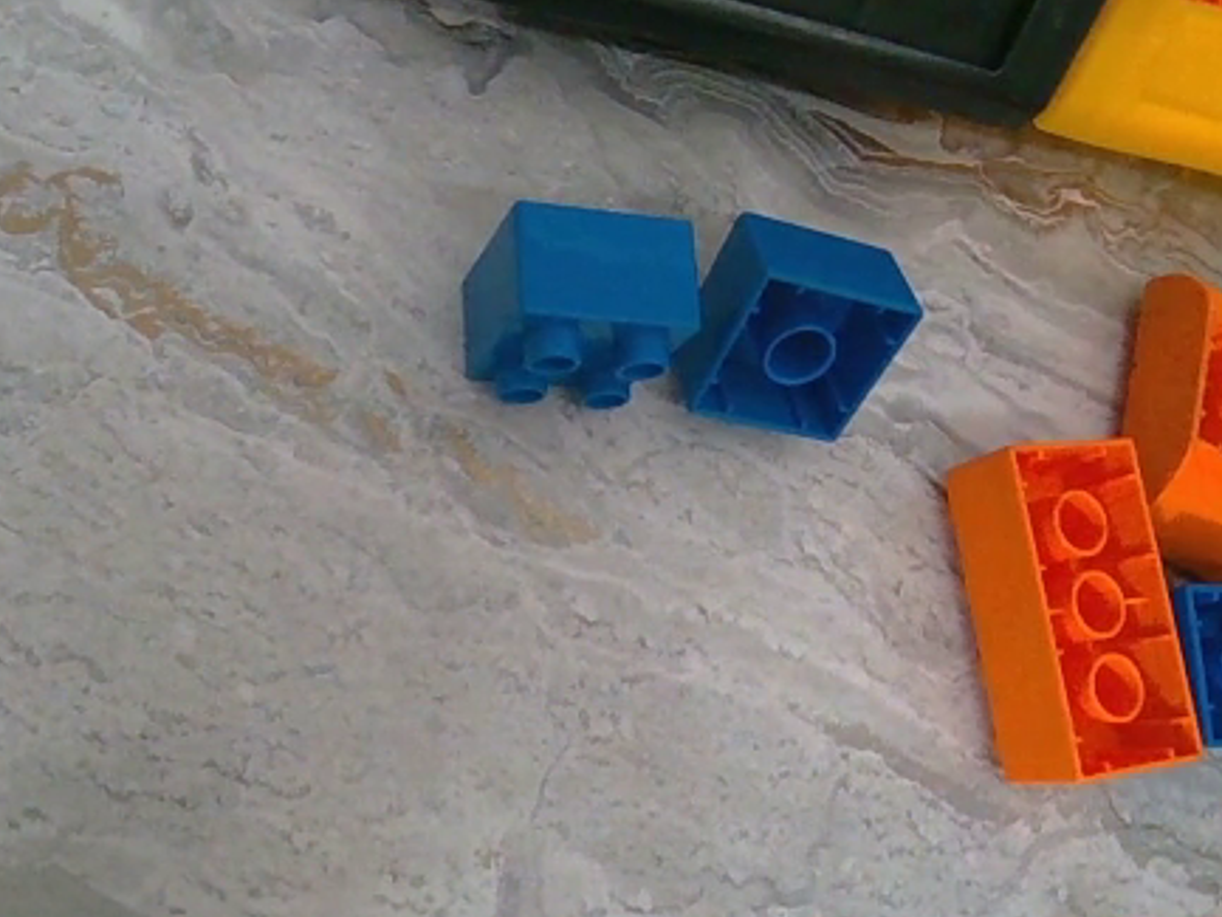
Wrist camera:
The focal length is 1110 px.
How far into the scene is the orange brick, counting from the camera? Approximately 21.4 centimetres
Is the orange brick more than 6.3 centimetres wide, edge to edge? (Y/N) N
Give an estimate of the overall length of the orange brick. Approximately 6.3 centimetres
